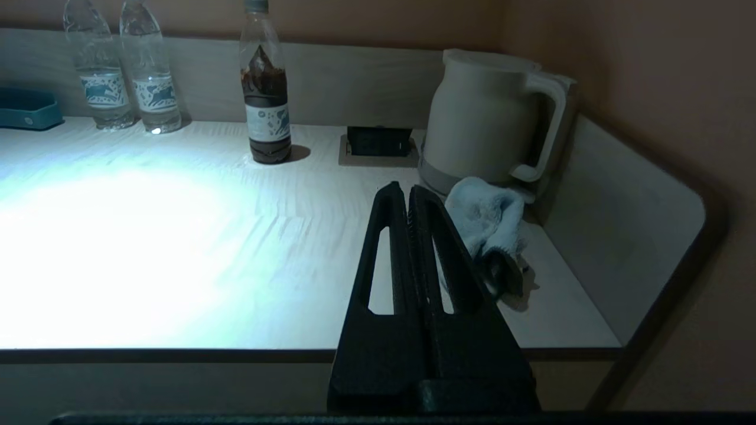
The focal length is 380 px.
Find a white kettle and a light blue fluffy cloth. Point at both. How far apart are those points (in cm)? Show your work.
White kettle: at (484, 107), depth ≈ 44.6 cm
Light blue fluffy cloth: at (484, 205), depth ≈ 38.8 cm
Difference across the image ≈ 11.8 cm
Depth difference = 44.6 - 38.8 = 5.8 cm
Distance = √(difference across the image² + depth difference²) = √(11.8² + 5.8²) = 13.1 cm
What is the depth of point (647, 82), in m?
0.34
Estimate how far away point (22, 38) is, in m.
0.64
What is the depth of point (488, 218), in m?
0.39
